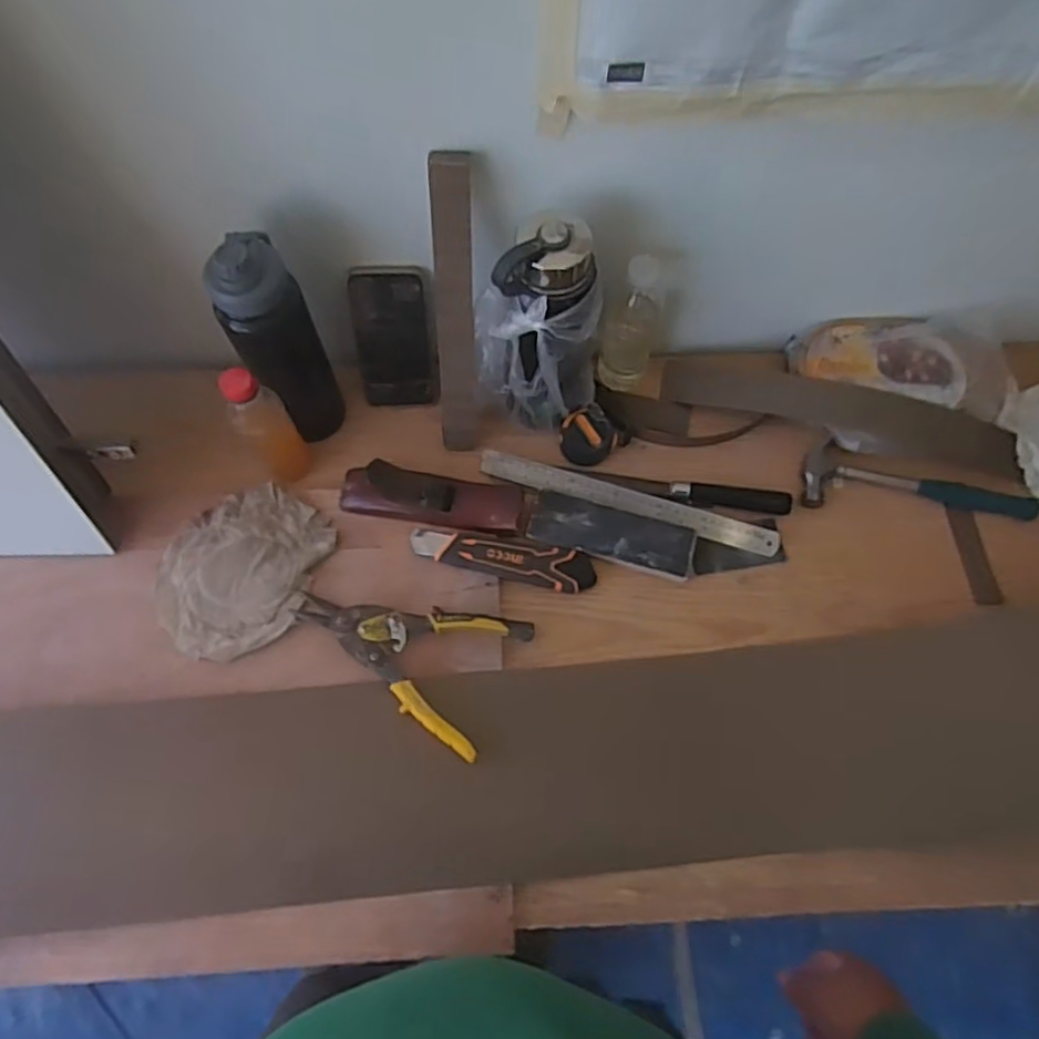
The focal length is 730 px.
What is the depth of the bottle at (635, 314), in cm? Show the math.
Opposite edges: (649, 254), (615, 390)
Real size parallel to the image plane: about 15.4 cm
Size in the image = sqrt((649 - 615)^2 + (390 - 254)^2) = 140 px
Depth = focal length * real size / size in the image = 730 * 15.4 / 140 = 80.3 cm
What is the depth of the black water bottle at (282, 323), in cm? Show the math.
Opposite edges: (221, 241), (335, 432)
Real size parallel to the image plane: about 22.2 cm
Size in the image = sqrt((335 - 221)^2 + (432 - 241)^2) = 222 px
Depth = focal length * real size / size in the image = 730 * 22.2 / 222 = 73.0 cm
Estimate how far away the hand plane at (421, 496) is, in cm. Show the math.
Opposite edges: (343, 482), (526, 511)
Real size parallel to the image plane: about 20.1 cm
Size in the image = sqrt((526 - 343)^2 + (511 - 482)^2) = 185 px
Depth = focal length * real size / size in the image = 730 * 20.1 / 185 = 79.3 cm
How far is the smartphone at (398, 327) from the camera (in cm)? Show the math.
Opposite edges: (385, 266), (401, 406)
Real size parallel to the image plane: about 15.4 cm
Size in the image = sqrt((401 - 385)^2 + (406 - 266)^2) = 141 px
Depth = focal length * real size / size in the image = 730 * 15.4 / 141 = 79.7 cm
